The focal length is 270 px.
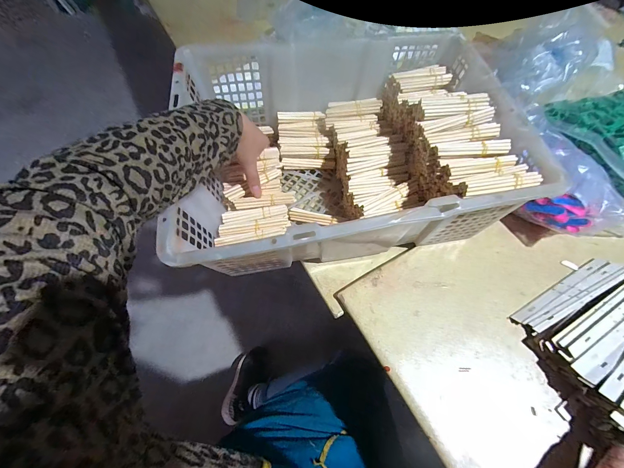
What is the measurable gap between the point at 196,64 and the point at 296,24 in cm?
40.5

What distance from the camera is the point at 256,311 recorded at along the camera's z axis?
1.128 m

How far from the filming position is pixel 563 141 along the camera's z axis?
456mm

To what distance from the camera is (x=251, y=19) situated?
2.620 ft

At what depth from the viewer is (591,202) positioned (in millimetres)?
394

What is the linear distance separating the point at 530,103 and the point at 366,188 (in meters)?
0.401

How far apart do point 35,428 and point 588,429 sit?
540 mm

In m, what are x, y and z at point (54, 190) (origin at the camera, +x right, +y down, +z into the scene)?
(-0.174, -0.029, 0.183)

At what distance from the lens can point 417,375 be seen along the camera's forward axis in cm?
37.9

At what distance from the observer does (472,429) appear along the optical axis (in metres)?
0.352

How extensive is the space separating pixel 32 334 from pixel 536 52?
2.735 feet

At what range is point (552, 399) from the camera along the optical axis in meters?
0.361

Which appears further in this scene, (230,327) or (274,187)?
(230,327)

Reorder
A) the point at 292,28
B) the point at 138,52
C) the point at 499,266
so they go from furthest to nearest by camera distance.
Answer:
1. the point at 138,52
2. the point at 292,28
3. the point at 499,266

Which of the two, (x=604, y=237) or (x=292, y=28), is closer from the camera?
(x=604, y=237)

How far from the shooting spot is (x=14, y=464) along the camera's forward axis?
10.9cm

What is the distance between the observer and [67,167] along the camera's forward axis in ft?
0.659

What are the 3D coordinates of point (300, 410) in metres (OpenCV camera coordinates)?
(-0.022, 0.340, 0.524)

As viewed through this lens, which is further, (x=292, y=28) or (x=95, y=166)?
(x=292, y=28)

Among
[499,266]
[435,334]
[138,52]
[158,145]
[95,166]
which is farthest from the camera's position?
[138,52]

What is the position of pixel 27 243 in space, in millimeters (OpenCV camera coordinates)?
(-166, 6, 158)

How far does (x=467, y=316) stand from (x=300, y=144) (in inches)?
15.85

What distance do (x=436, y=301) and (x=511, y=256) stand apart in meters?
0.162
